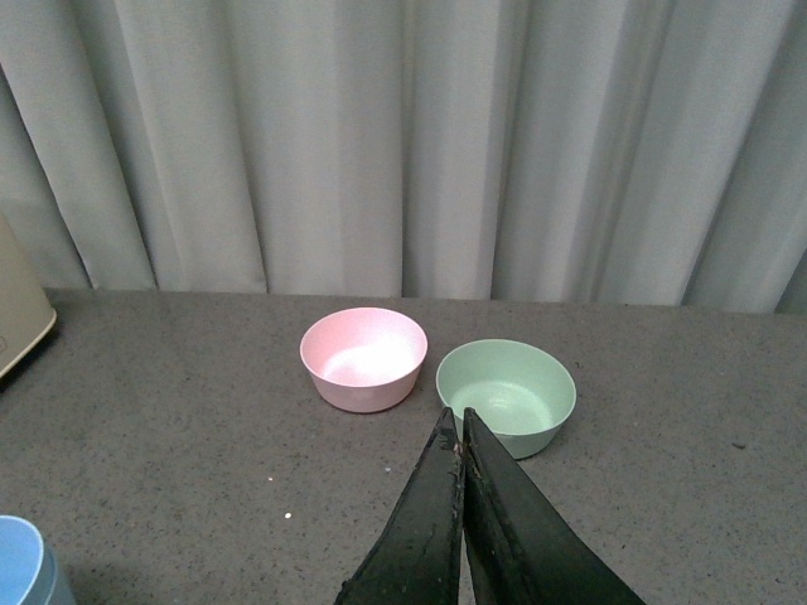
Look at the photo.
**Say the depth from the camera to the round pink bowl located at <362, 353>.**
53.0 cm

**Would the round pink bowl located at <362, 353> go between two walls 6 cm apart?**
nope

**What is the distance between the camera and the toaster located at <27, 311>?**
51.4 cm

